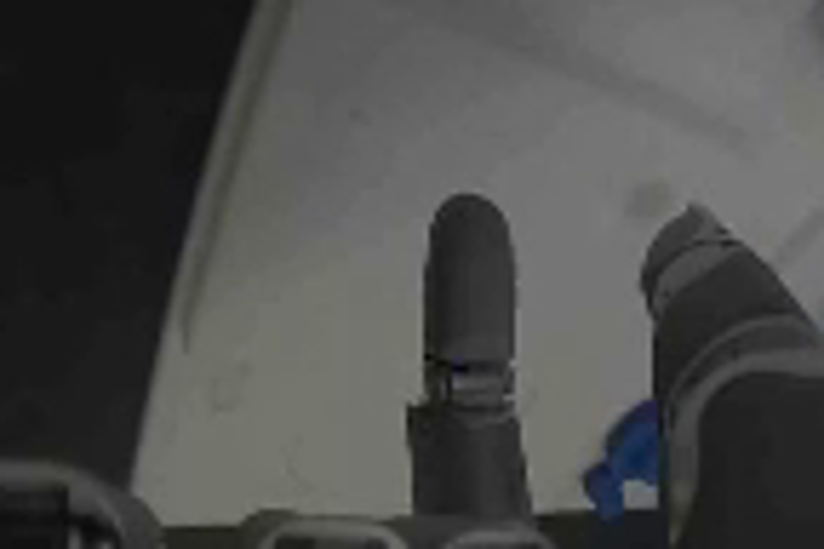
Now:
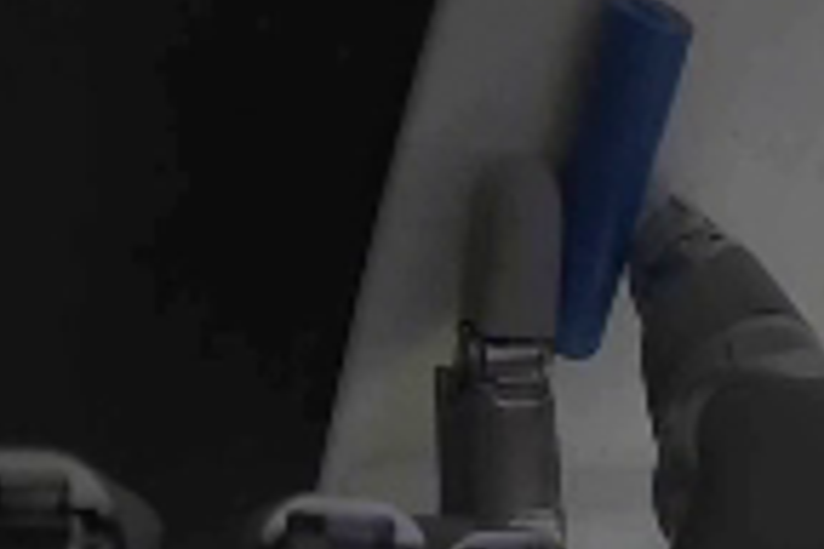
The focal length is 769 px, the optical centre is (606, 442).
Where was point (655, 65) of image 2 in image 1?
out of view
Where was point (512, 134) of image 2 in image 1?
out of view
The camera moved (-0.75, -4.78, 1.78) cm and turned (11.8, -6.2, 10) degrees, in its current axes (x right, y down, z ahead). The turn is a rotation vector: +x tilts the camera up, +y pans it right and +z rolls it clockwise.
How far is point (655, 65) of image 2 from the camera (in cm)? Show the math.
Same point in image 1: out of view, so can't triangulate
Estimated depth ≈ 11.2 cm
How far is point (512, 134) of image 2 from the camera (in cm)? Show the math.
Same point in image 1: out of view, so can't triangulate
Estimated depth ≈ 12.2 cm
